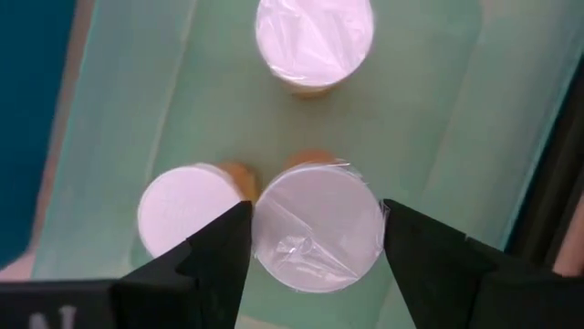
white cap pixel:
(318, 224)
